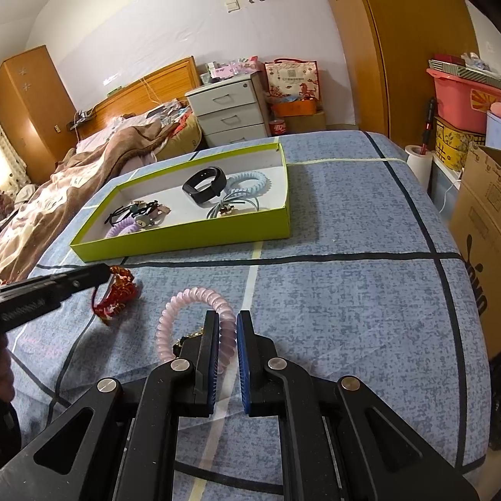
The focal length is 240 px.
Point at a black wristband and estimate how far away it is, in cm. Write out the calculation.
Location: (219, 183)
Endpoints: (187, 193), (225, 175)
Size in pixels = sqrt((225 - 187)**2 + (193 - 175)**2) = 42 px
Actual size ~ 5.0 cm
Depth = focal length * actual size / size in pixels = 240 * 5.0 / 42 = 28.6 cm
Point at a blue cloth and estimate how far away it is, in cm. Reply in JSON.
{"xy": [367, 293], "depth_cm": 14.3}
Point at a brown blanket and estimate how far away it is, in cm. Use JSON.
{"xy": [71, 176], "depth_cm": 109.9}
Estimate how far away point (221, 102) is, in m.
1.131
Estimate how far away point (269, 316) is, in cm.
15.9
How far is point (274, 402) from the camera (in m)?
0.061
